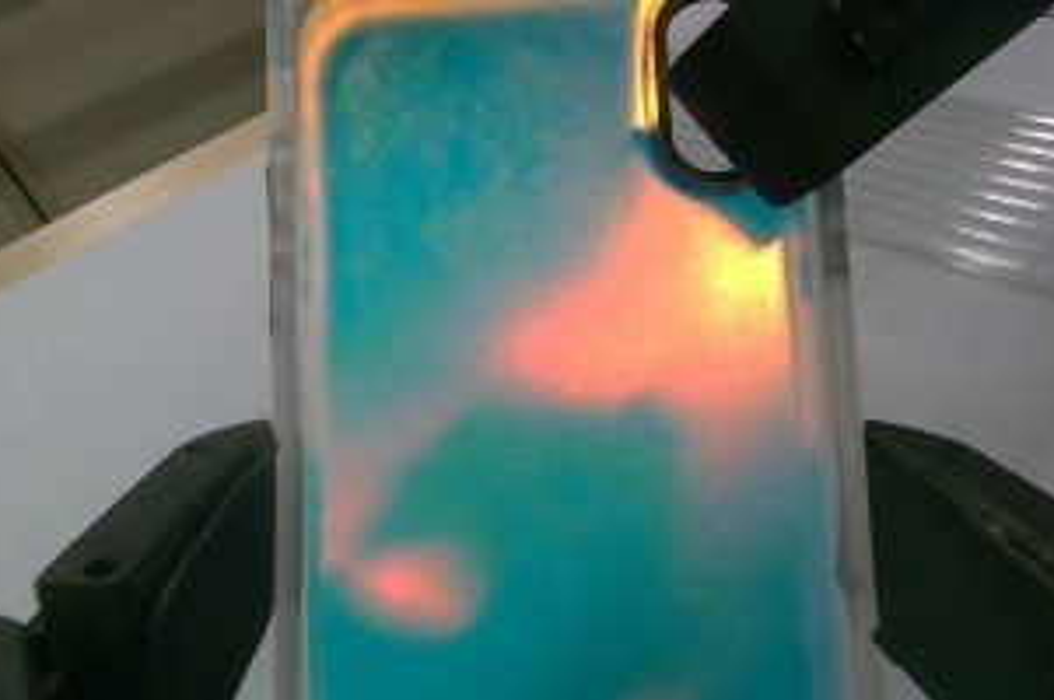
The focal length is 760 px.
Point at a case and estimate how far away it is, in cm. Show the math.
Pixel: (572, 435)
Edges: (304, 422), (819, 418)
Span in pixels = sqrt((819 - 304)**2 + (422 - 418)**2) = 515 px
Actual span ~ 5.9 cm
Distance = focal length * actual span / span in pixels = 760 * 5.9 / 515 = 8.7 cm
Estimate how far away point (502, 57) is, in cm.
9.4
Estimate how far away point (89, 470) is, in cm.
23.6
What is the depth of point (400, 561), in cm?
8.4
